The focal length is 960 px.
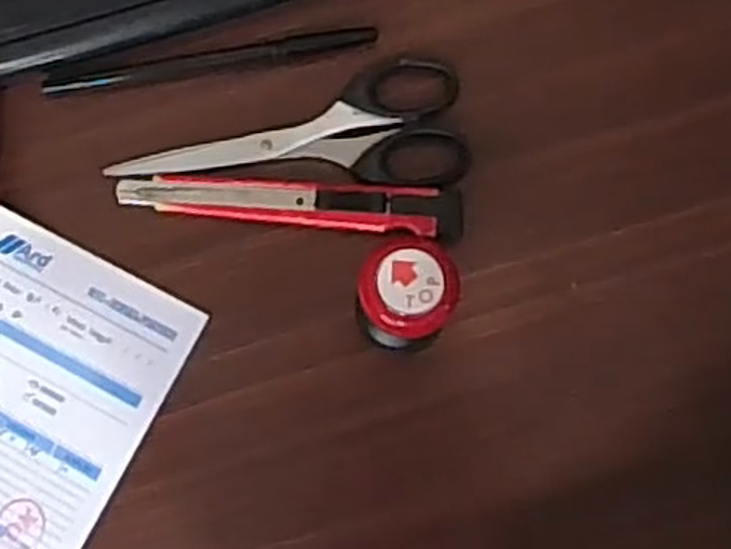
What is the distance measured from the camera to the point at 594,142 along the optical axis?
0.43 meters

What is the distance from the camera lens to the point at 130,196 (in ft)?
1.34

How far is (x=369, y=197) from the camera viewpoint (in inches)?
15.84

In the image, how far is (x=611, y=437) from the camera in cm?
38.5

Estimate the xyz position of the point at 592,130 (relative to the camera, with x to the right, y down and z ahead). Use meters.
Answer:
(0.101, -0.064, 0.433)

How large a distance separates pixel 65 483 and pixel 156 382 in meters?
0.06

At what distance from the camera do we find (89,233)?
1.339 ft

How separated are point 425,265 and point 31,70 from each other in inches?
8.01

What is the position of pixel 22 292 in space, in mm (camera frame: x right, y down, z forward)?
(-147, 8, 405)

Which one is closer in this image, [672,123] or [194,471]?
[194,471]

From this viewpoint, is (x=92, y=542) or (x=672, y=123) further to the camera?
(x=672, y=123)

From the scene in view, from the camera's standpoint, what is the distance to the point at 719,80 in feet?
1.43

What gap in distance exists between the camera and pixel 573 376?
0.40m

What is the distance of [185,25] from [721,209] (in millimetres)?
244

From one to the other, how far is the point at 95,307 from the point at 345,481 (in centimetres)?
12.9

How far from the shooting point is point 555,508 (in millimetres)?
392

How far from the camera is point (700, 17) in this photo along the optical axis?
438 mm

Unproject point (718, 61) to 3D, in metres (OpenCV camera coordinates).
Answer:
(0.156, -0.095, 0.435)

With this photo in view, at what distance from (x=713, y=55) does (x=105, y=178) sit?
275 mm
